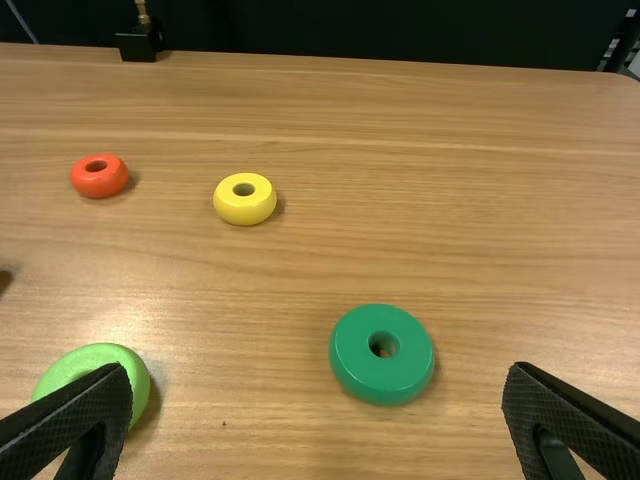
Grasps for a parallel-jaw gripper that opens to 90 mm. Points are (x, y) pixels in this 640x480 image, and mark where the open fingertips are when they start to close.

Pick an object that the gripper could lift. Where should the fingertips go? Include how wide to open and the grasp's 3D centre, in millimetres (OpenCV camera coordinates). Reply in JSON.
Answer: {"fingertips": [[201, 209], [289, 201]], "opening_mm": 69, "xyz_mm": [-53, -29, 310]}

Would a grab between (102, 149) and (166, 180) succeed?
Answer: No

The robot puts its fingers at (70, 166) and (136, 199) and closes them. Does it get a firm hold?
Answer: Yes

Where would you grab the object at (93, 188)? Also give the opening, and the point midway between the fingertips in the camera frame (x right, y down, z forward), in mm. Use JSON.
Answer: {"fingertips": [[61, 195], [142, 171]], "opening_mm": 65, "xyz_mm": [-177, -50, 324]}

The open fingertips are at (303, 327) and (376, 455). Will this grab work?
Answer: No

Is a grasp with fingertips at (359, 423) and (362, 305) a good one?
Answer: Yes

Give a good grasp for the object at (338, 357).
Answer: [[313, 336], [448, 386]]

